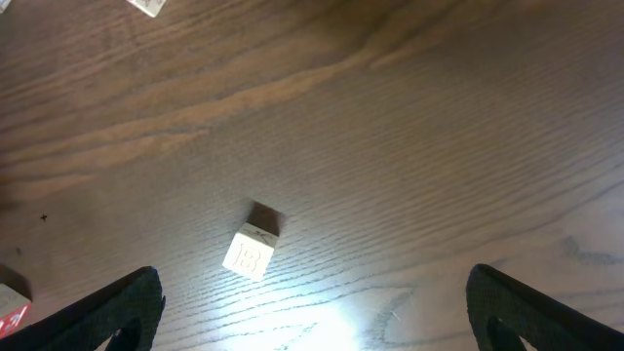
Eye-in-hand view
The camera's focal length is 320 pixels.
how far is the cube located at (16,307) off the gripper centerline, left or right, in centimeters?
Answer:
Left: 24.5cm.
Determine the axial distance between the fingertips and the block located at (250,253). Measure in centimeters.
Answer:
11.4cm.
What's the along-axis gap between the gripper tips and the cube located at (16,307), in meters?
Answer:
0.119m.
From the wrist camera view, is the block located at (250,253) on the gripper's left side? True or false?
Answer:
True.
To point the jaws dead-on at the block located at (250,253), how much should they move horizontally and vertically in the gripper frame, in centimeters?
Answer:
Left: 4.4cm, then down: 7.7cm.
